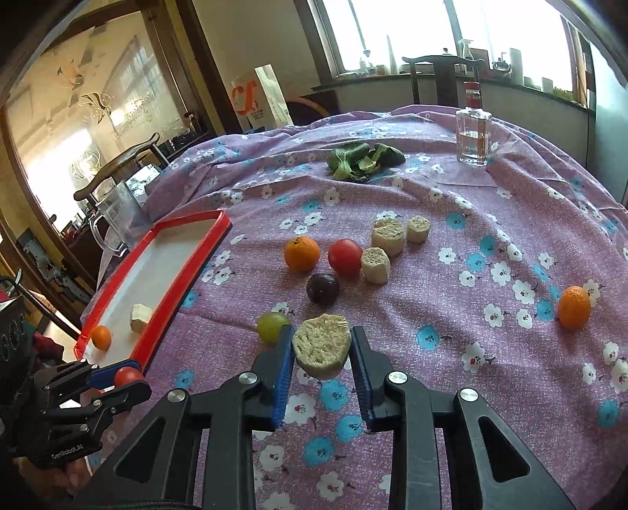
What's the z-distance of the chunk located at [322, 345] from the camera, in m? about 0.103m
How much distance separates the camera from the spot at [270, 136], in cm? about 64.0cm
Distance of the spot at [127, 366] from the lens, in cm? about 14.6cm
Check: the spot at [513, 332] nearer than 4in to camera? no
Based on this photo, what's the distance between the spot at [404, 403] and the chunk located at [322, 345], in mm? about 46mm
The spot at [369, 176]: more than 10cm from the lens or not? yes
